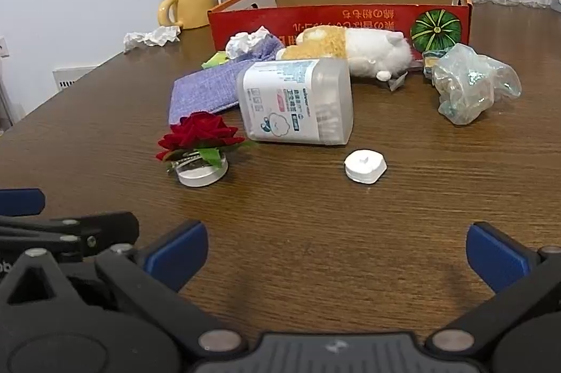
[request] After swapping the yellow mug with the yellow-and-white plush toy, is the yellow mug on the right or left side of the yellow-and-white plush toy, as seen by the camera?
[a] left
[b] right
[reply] [b]
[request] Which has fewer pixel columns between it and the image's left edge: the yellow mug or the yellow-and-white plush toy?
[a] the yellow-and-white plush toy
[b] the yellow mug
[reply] [b]
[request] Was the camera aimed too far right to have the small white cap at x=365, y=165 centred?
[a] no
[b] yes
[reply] [a]
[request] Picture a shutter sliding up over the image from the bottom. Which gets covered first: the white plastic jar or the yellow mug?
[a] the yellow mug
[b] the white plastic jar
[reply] [b]
